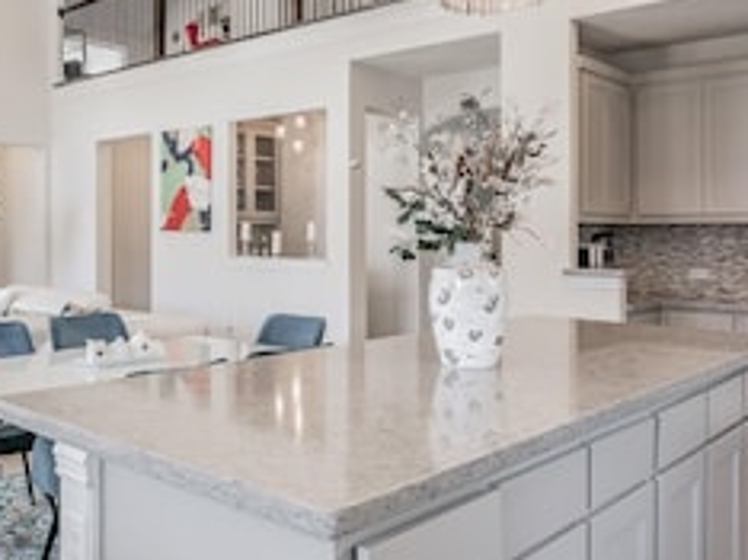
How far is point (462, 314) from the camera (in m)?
2.410
